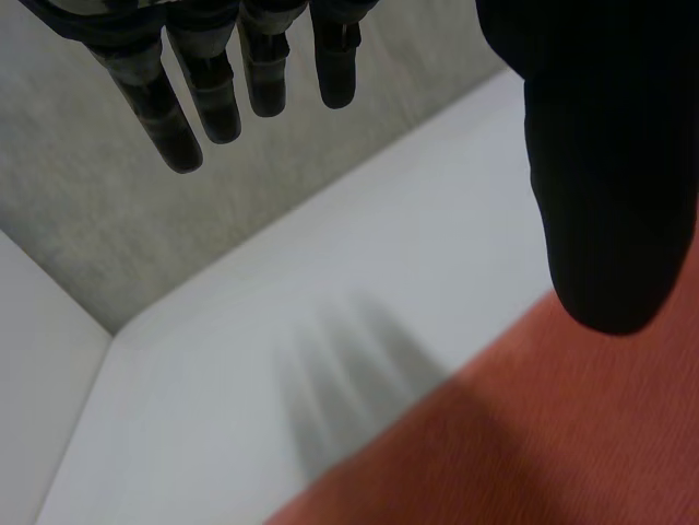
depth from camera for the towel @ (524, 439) ~182 mm
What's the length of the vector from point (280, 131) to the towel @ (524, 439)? ~548 mm
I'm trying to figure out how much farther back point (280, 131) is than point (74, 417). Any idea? ~173 mm
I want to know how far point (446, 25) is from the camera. ~647 mm
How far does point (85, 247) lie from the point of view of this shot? ~599 mm
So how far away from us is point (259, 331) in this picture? ~393 mm
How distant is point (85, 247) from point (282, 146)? ~313 mm
